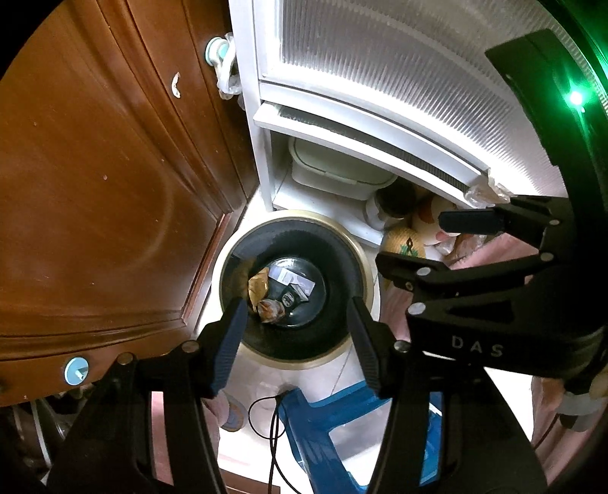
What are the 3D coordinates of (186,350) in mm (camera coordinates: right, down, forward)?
(-39, 39, 69)

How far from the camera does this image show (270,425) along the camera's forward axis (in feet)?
1.472

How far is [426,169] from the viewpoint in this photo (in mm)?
187

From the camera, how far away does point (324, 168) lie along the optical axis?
1.036ft

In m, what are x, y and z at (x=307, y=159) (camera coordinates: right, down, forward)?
(0.013, -0.112, 0.313)

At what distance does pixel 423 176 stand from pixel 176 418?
231 millimetres

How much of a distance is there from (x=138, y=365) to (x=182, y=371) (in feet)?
0.068

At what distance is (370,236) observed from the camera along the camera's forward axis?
1.490 ft

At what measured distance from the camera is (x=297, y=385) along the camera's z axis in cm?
48.6

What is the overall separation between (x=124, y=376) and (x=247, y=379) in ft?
1.714

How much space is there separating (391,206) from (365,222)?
7.5cm

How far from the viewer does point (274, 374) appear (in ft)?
1.610

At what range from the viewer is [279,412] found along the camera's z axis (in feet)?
1.527

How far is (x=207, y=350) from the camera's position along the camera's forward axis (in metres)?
0.073

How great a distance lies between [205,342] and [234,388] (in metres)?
0.524

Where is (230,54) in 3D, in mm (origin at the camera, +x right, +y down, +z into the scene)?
(-63, -174, 161)

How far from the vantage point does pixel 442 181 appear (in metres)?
0.186
